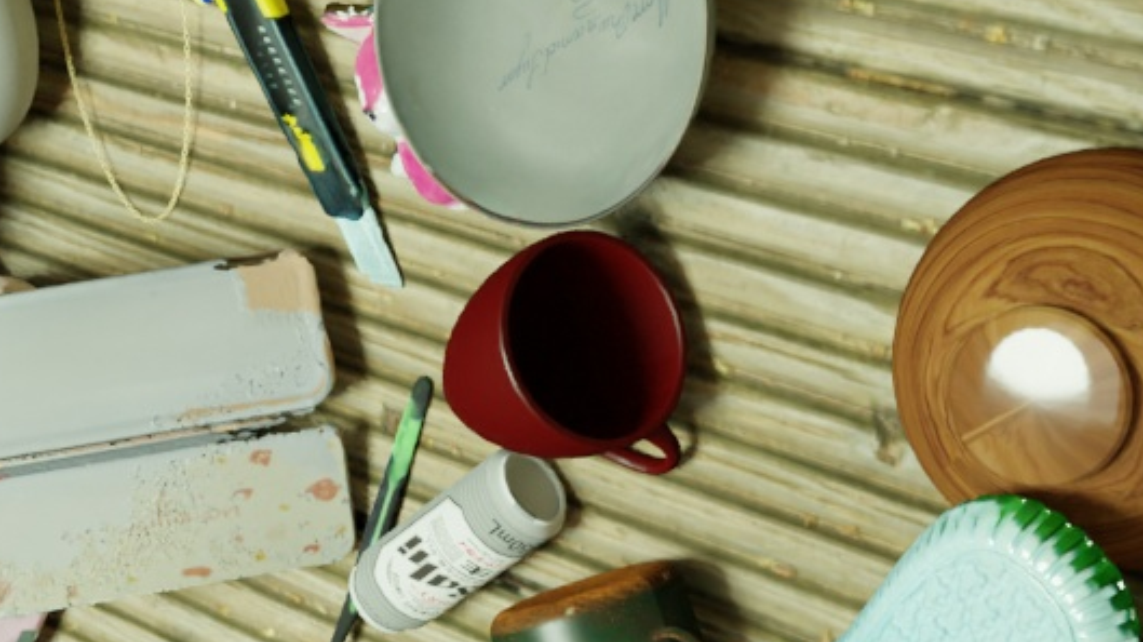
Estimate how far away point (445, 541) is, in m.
0.848
